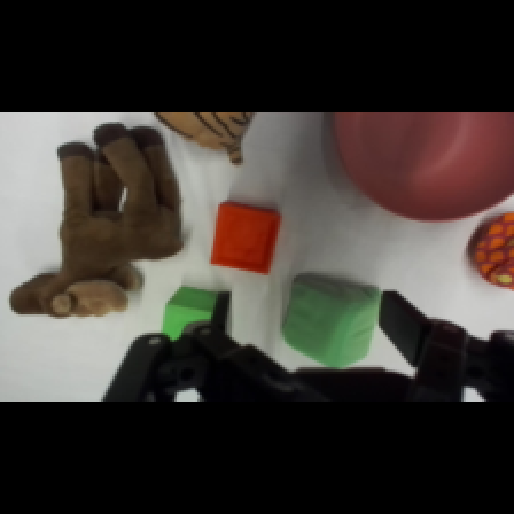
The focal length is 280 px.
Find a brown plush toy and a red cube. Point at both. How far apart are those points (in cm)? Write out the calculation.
Brown plush toy: at (108, 219), depth ≈ 25.6 cm
Red cube: at (246, 237), depth ≈ 25.0 cm
Offset across the image ≈ 12.8 cm
Depth offset = 25.6 - 25.0 = 0.6 cm
Straight-line distance = √(offset across the image² + depth offset²) = √(12.8² + 0.6²) = 12.8 cm
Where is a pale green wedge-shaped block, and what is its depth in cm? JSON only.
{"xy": [331, 320], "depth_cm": 27.6}
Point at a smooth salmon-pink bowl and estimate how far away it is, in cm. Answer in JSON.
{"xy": [427, 161], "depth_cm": 27.4}
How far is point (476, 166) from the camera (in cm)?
25.6
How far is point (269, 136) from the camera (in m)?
0.275
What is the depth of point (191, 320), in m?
0.269
